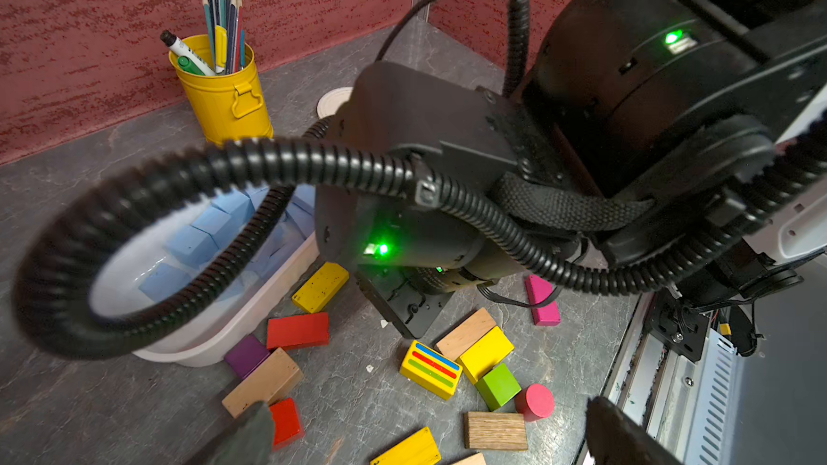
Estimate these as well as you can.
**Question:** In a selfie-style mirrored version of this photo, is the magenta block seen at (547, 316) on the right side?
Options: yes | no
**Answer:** no

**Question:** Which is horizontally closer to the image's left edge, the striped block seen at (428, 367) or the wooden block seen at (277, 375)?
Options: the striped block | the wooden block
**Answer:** the wooden block

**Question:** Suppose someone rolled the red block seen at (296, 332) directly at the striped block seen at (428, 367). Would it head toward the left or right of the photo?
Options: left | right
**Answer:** right

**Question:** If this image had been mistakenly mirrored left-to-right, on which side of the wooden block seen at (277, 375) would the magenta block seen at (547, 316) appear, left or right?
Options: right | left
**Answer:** left

